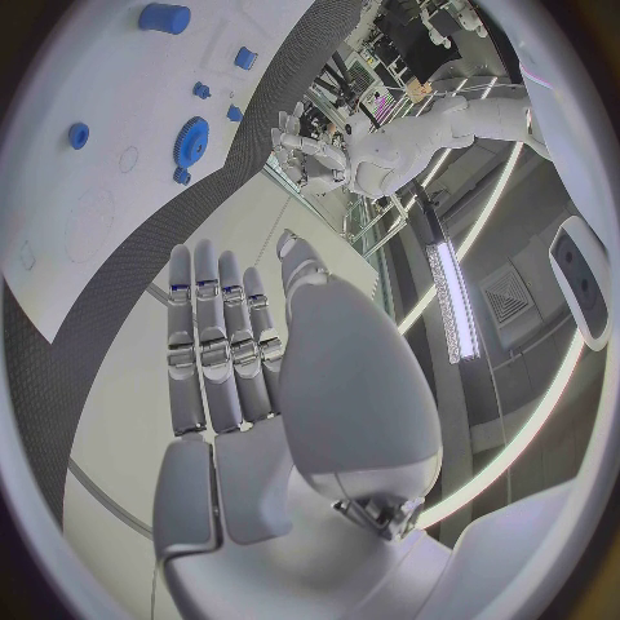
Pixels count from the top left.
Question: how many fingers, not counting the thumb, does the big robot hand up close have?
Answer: four fingers

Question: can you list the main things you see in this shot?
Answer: robot hands, a robot arm, blue plastic parts, a white table surface, ceiling lights, a vent

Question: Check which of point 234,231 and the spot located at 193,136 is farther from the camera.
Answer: The farther one is point 234,231.

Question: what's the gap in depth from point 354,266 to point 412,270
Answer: Point 412,270 is 1107 millimeters farther back.

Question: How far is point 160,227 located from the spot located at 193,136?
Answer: My estimate is 148 millimeters.

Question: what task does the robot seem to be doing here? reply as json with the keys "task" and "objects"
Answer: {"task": "handling or sorting parts on a table", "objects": "blue plastic parts"}

